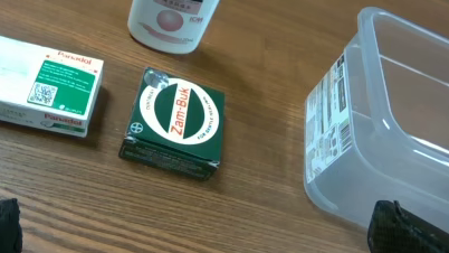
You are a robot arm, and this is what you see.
Could you check if the container at (426, 116) is to the left or right of the small green Zam-Buk box at (175, 129) in this image?
1) left
2) right
=> 2)
Does the small green Zam-Buk box at (175, 129) measure less than 4.5 centimeters in width?
1) Yes
2) No
=> 2)
